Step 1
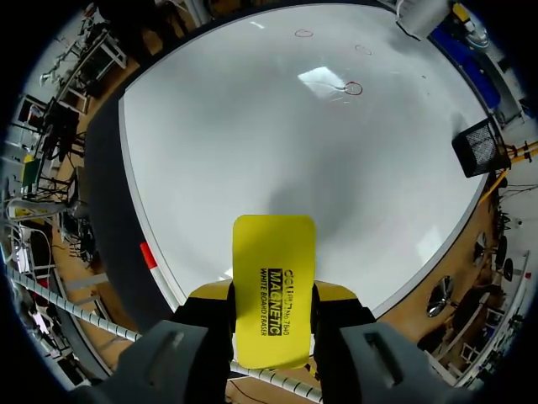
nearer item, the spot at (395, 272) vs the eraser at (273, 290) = the eraser at (273, 290)
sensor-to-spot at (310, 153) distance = 0.19 meters
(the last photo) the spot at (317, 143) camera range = 0.19 meters
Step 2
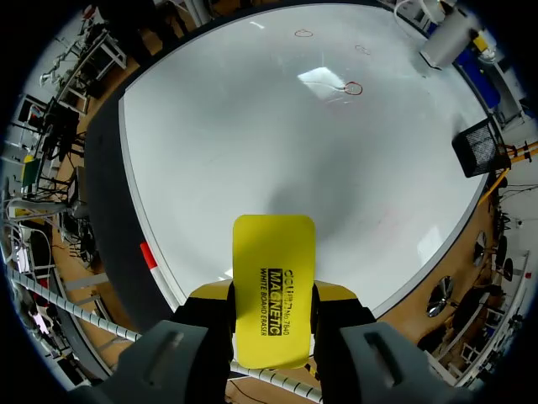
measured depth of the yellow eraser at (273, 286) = 0.09 meters
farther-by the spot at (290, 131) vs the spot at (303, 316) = 0.10 meters
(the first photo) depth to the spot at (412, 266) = 0.17 meters
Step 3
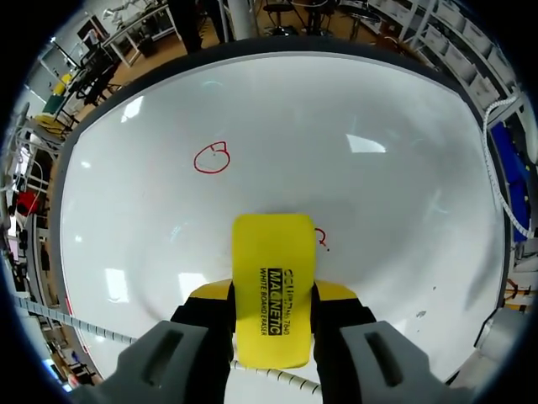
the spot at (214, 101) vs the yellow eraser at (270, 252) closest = the yellow eraser at (270, 252)
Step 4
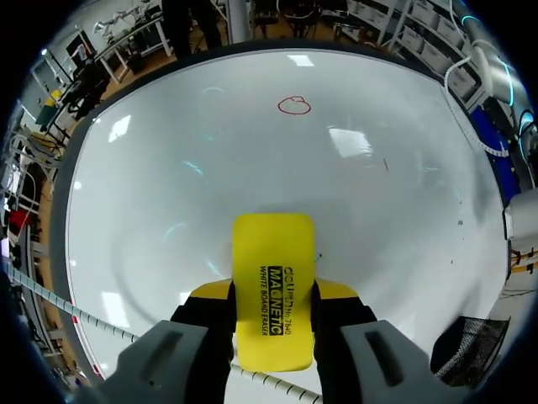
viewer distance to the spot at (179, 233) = 0.13 meters
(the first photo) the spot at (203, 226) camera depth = 0.19 meters
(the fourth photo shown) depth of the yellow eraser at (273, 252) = 0.10 meters
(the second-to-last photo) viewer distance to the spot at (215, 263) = 0.13 meters
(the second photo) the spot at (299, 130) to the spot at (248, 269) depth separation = 0.10 meters
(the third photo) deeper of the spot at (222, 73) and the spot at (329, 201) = the spot at (222, 73)
